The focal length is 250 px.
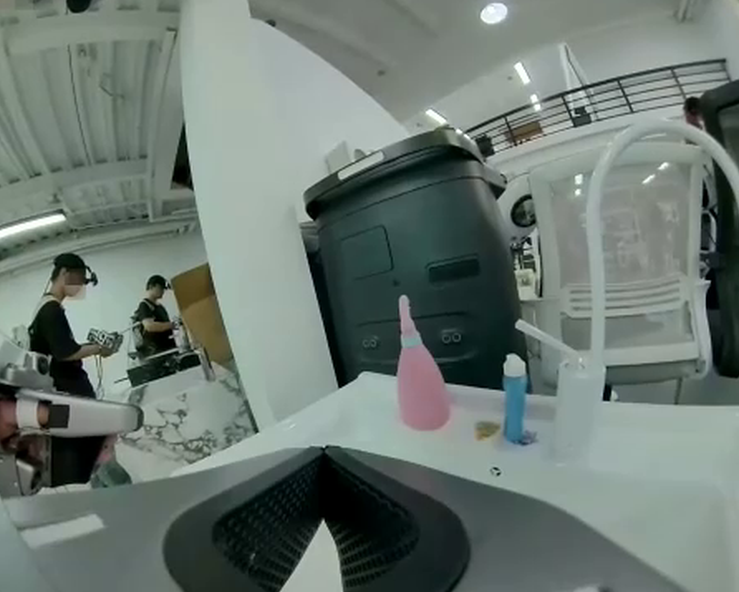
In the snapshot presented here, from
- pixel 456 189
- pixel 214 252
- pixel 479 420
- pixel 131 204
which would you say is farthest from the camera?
pixel 131 204

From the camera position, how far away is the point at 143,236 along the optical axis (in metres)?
2.873

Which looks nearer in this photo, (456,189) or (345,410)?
(345,410)

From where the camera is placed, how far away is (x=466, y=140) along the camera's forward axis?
22.06 inches

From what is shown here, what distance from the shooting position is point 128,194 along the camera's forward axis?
89.14 inches

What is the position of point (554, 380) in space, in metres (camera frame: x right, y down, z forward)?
(0.477, 0.199, 0.556)

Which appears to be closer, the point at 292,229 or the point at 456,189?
the point at 456,189

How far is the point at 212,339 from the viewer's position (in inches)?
57.63

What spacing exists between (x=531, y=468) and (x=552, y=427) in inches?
2.87

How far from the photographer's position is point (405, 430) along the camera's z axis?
38.2 centimetres

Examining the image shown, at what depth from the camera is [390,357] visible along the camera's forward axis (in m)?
0.698

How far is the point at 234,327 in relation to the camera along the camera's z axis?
661 mm

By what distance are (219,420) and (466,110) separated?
6533 millimetres

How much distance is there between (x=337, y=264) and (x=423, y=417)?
508 millimetres

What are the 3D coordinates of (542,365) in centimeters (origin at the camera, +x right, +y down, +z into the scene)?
(45.8, 16.8, 58.8)

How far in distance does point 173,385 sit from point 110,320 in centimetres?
336.2

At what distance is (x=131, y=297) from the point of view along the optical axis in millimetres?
2724

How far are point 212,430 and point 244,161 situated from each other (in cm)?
90.1

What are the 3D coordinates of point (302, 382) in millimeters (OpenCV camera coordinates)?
(-193, 251, 680)

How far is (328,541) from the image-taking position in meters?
0.177

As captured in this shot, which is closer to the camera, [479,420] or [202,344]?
[479,420]

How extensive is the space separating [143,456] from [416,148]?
3.928 ft

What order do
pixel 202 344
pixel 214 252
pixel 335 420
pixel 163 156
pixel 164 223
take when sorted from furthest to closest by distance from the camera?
pixel 164 223
pixel 163 156
pixel 202 344
pixel 214 252
pixel 335 420
